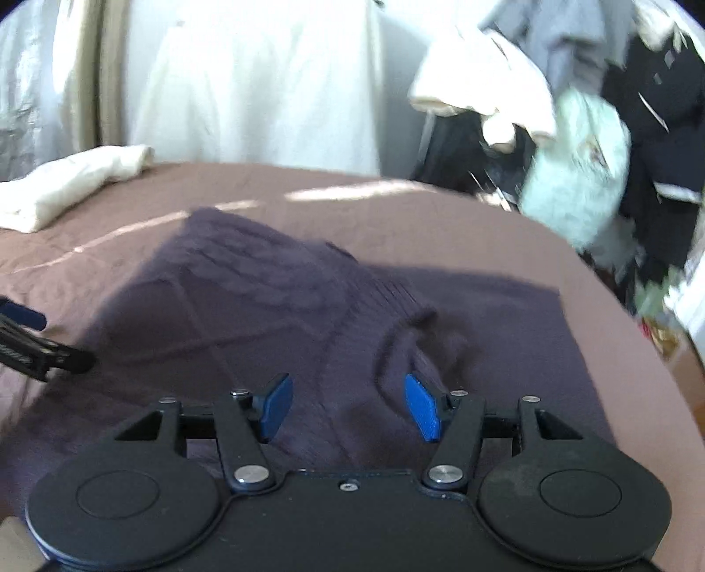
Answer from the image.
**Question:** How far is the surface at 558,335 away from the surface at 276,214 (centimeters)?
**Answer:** About 42.3 centimeters.

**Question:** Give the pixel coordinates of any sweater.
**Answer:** 273,299

